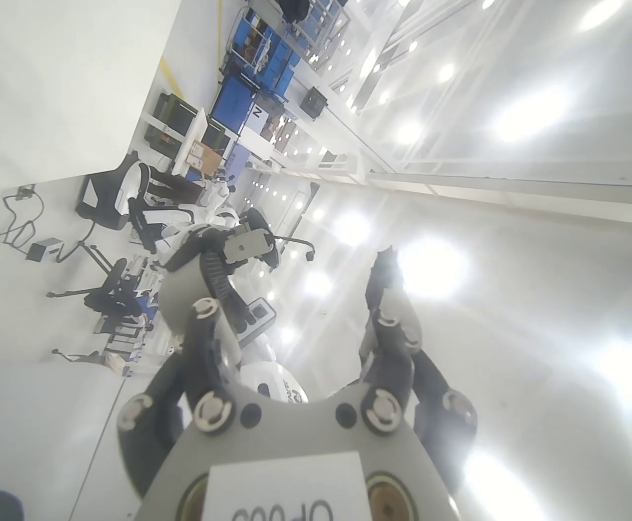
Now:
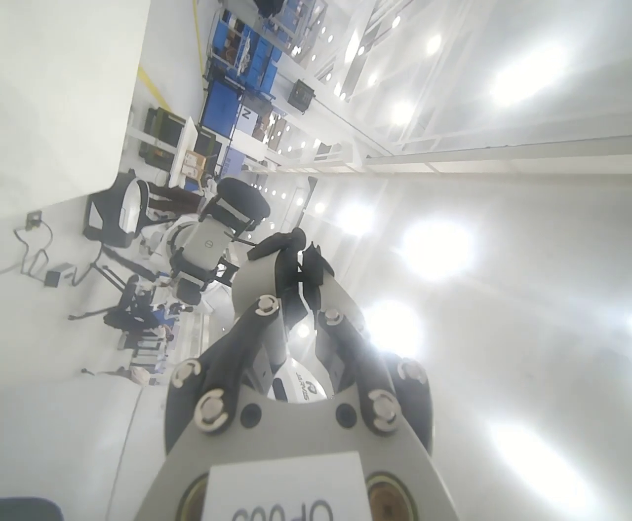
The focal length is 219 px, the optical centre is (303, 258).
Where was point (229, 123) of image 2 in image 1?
[239, 119]
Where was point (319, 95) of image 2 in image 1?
[331, 105]
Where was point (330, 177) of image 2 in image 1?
[332, 185]
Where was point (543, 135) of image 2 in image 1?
[539, 174]
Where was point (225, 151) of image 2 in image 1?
[231, 146]
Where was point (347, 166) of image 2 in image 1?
[350, 177]
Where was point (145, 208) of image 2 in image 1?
[143, 192]
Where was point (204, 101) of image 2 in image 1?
[217, 94]
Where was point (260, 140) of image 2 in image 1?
[268, 140]
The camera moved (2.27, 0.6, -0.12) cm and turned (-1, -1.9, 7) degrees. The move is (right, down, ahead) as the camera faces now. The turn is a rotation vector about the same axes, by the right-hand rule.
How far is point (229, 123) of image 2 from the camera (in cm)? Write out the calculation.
Match in image 1: (239, 119)
Lens distortion: small
Without the rotation = (239, 119) rotated by (1, 1.9, -7) degrees = (230, 124)
Parallax in x = 230 - 229 = 1 px, too small to triangulate
Depth by eye ≈ 648.5 cm
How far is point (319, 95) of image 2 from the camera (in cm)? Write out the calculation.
Match in image 1: (331, 105)
Lens distortion: small
Without the rotation = (331, 105) rotated by (1, 1.9, -7) degrees = (319, 96)
Parallax in y = 96 - 95 = 1 px, too small to triangulate
Depth by eye ≈ 647.6 cm
